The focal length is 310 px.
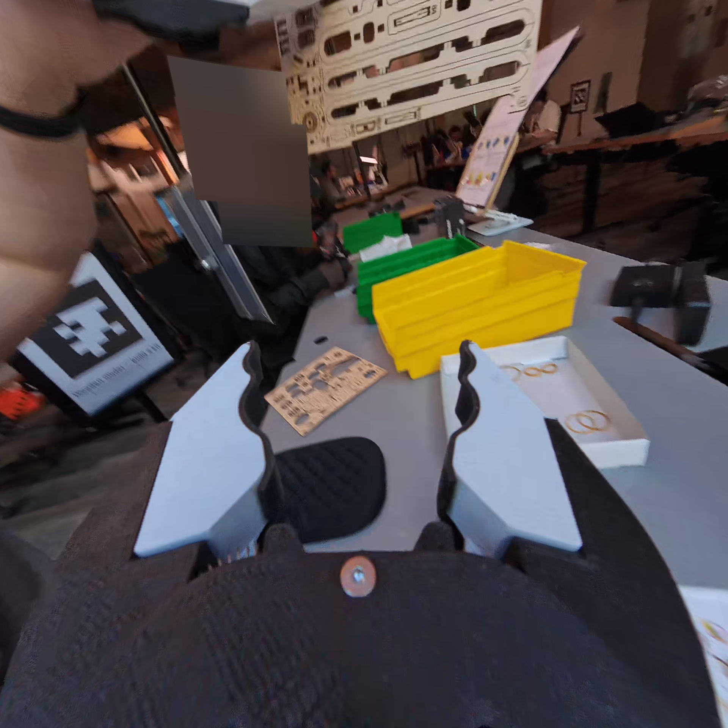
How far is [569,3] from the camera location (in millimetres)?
4824

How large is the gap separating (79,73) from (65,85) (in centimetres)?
1.6

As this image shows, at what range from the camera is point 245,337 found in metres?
0.755

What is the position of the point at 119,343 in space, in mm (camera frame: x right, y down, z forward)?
(-536, -45, 670)

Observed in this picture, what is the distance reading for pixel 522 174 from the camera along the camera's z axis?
357.6 centimetres

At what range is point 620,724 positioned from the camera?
37 mm

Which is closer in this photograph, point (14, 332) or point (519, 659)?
point (519, 659)

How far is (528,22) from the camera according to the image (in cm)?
15.9

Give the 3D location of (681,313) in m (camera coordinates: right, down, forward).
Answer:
(0.384, -0.061, 0.368)

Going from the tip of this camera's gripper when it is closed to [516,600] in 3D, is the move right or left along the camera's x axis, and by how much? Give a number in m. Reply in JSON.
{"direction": "right", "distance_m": 0.025}

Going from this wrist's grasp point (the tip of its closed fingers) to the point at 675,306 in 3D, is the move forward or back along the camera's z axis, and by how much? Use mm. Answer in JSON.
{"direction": "forward", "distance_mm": 282}

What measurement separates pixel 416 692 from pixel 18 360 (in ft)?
2.660

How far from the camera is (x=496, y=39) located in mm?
167

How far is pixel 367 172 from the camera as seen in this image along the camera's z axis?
175.69 inches

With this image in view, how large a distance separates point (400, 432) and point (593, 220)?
3271 mm

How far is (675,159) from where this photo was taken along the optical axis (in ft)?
6.790

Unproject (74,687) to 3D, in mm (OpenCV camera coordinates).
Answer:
(-40, 45, 42)

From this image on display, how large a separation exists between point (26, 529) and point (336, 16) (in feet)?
8.399

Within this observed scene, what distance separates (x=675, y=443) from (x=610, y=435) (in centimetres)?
4.8

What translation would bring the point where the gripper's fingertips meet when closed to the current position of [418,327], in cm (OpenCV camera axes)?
(7.9, -3.9, 28.5)

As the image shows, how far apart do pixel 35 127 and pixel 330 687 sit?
1.152 feet

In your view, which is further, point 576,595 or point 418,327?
point 418,327

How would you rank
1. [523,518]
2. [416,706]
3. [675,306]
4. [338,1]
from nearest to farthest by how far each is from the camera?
1. [416,706]
2. [523,518]
3. [338,1]
4. [675,306]

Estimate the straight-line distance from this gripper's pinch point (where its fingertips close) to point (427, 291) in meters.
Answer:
0.505

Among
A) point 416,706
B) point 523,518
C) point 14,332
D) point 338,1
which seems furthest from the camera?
point 14,332

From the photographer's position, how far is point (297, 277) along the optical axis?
0.963 m

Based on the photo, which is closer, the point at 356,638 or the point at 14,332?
the point at 356,638
